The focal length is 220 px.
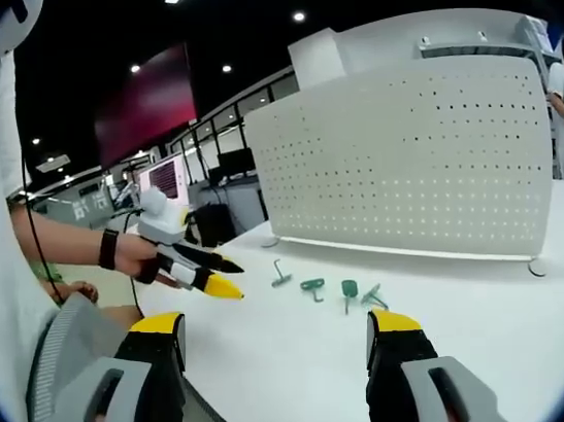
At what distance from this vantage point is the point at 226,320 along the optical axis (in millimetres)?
337

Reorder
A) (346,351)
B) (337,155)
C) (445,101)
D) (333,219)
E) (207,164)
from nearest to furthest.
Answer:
(346,351) < (445,101) < (337,155) < (333,219) < (207,164)

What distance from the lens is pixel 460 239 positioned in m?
0.311

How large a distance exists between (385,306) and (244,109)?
4.783 m

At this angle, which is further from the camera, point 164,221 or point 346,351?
point 164,221

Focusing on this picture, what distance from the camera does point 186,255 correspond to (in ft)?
1.093

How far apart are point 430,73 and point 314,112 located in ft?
0.836

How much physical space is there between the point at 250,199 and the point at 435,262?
2227 millimetres

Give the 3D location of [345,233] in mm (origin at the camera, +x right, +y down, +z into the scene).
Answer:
(147, 51, 486)

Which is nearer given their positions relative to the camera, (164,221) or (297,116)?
(164,221)

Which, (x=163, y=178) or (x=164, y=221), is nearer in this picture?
(x=164, y=221)

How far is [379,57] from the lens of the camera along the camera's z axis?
201.6cm

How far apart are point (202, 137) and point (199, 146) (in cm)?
28.1

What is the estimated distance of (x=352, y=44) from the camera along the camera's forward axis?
7.082ft

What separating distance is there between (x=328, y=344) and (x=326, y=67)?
9.593ft

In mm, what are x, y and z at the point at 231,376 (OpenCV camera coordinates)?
(-64, 217, 219)

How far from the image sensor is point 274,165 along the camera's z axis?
1.820 feet

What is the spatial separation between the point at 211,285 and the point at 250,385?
0.456 feet

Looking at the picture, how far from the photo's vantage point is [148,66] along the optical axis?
58.6 cm

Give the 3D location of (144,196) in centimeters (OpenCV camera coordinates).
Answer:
(-19.3, -2.2, 26.4)

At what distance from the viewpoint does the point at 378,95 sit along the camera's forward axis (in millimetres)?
328

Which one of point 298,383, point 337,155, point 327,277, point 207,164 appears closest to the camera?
point 298,383

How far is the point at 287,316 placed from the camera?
0.323 m
